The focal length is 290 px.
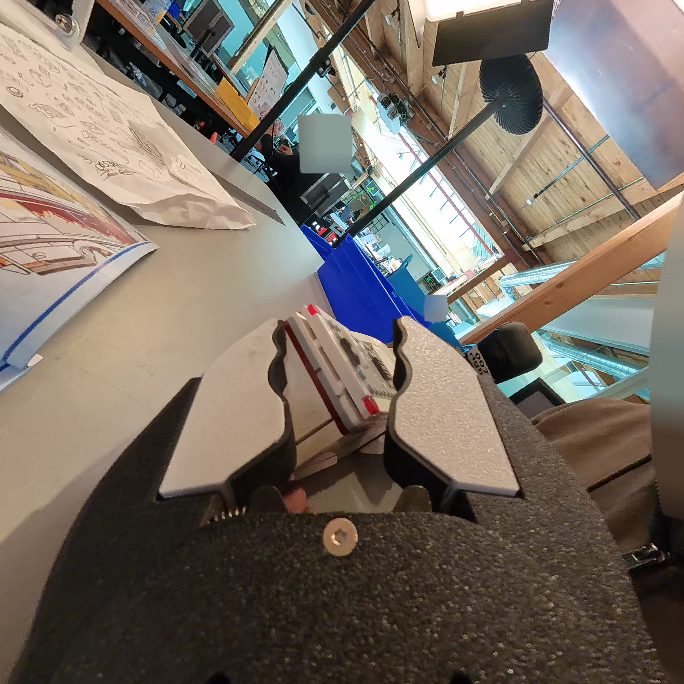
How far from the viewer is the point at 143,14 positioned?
4.842ft

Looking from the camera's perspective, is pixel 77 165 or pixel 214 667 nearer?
pixel 214 667

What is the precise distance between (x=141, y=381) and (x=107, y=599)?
0.404 ft

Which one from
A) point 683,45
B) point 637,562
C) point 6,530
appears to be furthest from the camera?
point 683,45

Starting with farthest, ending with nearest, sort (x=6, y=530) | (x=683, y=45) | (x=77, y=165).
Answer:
(x=683, y=45) → (x=77, y=165) → (x=6, y=530)

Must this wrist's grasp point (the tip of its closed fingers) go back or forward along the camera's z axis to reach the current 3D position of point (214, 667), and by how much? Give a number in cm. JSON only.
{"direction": "back", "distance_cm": 10.7}

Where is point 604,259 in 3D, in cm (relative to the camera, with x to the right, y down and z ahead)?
(140.2, -44.1, 153.4)

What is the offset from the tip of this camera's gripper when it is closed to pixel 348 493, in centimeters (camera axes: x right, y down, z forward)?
(0.6, 13.2, 8.7)

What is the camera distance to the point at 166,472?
0.209 feet

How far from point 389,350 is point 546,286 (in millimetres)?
1826

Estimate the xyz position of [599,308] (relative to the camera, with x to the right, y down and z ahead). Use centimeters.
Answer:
(365.6, -47.9, 408.2)

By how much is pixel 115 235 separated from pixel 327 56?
0.74m

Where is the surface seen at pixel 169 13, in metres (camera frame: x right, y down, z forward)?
(-1.751, -3.330, 2.911)

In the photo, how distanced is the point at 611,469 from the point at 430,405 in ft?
1.06

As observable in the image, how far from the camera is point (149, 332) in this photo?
170 mm

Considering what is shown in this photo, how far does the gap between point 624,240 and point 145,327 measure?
2.15 metres

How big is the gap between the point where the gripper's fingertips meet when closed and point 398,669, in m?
0.12

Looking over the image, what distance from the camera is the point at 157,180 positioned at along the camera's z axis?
258 mm

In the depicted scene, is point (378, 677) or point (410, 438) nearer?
point (378, 677)

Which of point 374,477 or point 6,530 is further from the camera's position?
point 374,477

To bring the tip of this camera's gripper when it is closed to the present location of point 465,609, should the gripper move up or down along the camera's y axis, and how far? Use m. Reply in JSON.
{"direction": "down", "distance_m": 0.049}

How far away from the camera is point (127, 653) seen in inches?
1.50

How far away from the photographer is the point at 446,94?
4.72m

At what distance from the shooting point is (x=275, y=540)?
4.9 centimetres

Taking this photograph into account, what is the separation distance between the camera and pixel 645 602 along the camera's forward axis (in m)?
0.20

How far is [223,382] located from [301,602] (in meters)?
0.06

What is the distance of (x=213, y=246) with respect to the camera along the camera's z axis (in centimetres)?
30.7
